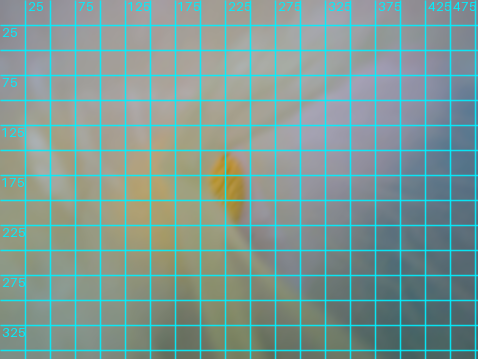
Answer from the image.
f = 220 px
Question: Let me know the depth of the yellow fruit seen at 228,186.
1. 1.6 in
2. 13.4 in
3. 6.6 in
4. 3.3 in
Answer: 3.

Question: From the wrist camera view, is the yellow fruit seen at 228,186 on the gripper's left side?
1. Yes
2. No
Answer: 2.

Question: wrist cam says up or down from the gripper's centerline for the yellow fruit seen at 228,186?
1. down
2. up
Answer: 2.

